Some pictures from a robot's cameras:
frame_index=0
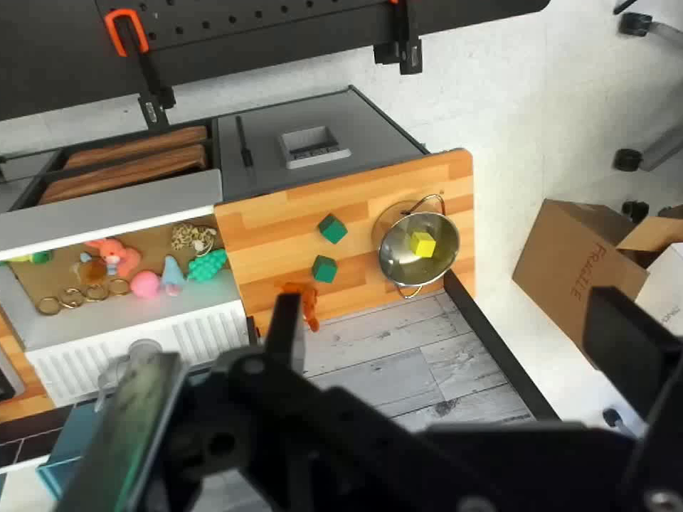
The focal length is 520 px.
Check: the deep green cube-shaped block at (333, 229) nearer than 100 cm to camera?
Yes.
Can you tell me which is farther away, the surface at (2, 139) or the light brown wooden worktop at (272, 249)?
The surface at (2, 139) is further away.
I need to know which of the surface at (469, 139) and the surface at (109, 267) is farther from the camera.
The surface at (469, 139) is further.
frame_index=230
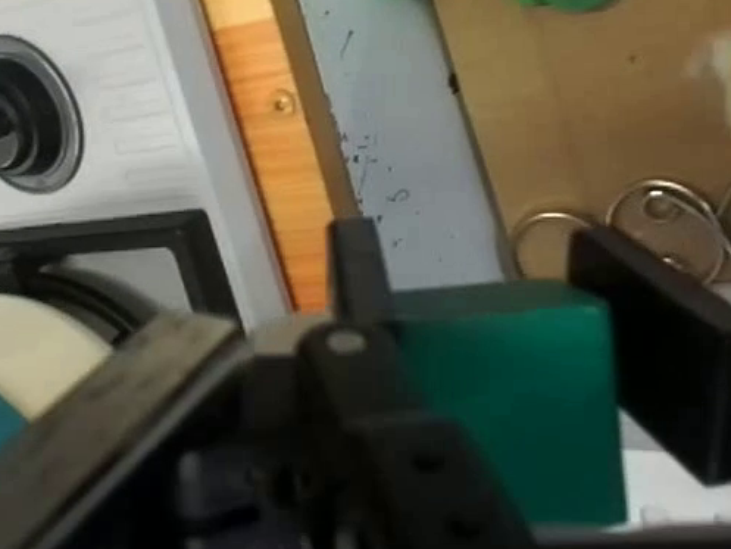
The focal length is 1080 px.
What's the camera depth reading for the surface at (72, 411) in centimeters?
I'd estimate 11.1 cm.
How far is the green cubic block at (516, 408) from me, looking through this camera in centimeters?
Close to 14.6 cm.
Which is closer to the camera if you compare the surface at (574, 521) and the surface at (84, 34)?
The surface at (574, 521).
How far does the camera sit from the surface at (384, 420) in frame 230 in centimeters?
I'd estimate 10.4 cm.
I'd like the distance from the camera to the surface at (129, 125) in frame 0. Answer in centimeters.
The camera is 117.8 cm from the surface at (129, 125) in frame 0.
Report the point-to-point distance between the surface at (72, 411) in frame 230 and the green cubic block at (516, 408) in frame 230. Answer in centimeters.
About 6.1 cm.
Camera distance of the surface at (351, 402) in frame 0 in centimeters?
Roughly 9.4 cm from the viewpoint.
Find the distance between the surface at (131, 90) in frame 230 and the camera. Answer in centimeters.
Around 29.3 cm.
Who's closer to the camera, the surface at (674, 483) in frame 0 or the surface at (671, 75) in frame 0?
That would be the surface at (674, 483) in frame 0.
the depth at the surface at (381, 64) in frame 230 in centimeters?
Depth: 31.4 cm.
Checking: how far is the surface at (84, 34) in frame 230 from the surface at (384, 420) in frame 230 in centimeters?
~22.4 cm
